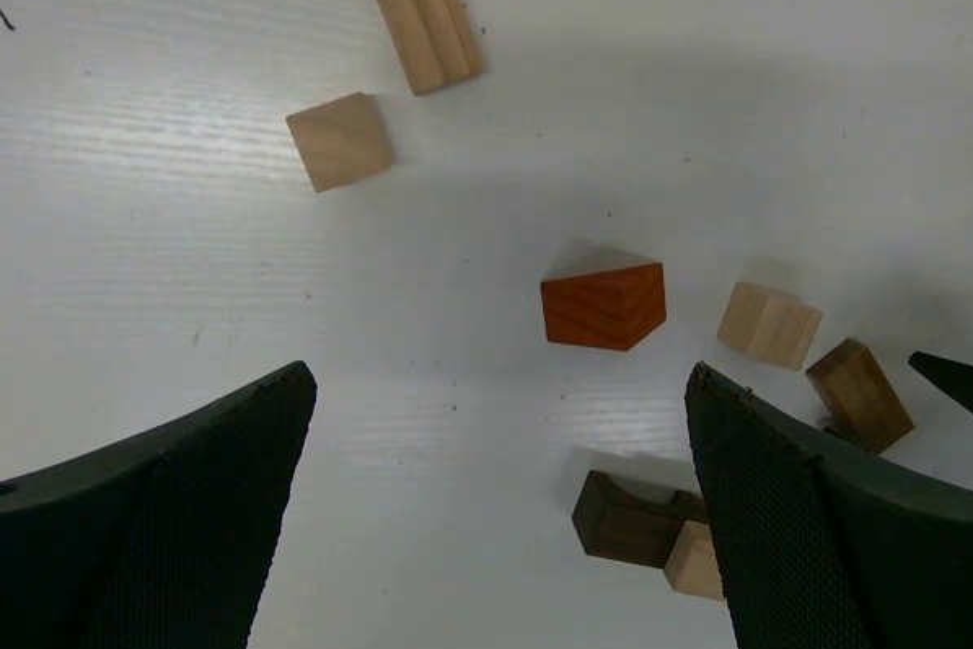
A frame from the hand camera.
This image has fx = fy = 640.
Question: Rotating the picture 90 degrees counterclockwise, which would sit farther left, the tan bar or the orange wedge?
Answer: the tan bar

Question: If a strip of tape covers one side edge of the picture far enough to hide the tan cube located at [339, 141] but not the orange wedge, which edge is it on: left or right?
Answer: left

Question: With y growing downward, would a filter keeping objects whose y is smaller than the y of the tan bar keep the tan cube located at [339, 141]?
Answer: no

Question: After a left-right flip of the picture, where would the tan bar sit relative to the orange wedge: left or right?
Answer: right

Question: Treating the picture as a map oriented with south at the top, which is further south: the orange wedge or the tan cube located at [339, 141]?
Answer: the tan cube

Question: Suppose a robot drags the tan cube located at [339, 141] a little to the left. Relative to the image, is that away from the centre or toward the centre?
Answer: away from the centre

